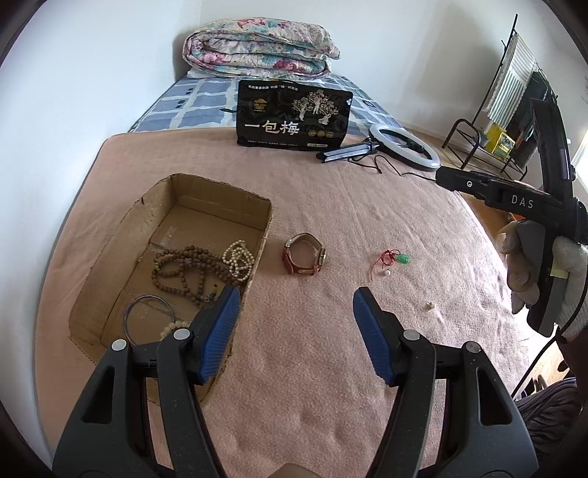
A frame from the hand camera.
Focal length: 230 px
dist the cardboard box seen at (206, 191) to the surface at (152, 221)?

90 mm.

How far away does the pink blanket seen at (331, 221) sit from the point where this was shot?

365 mm.

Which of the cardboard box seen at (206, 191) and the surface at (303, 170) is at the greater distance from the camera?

The surface at (303, 170).

